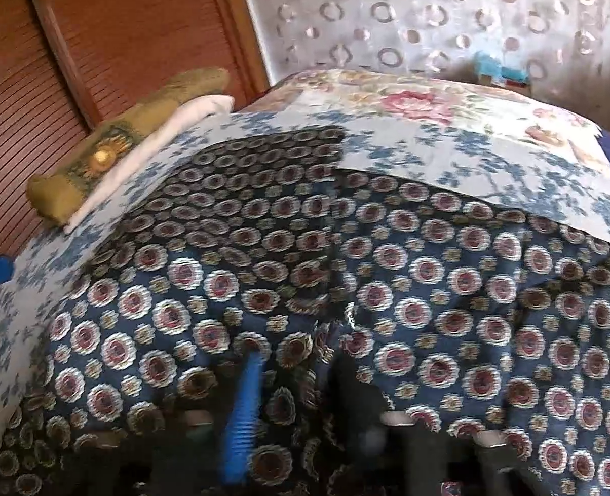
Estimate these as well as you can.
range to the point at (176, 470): 5.4cm
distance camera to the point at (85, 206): 28.6cm
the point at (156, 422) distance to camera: 12.0cm
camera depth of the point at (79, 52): 55.1cm
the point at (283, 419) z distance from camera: 11.0cm
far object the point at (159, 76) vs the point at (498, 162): The point at (159, 76)
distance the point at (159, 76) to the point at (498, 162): 96.4cm
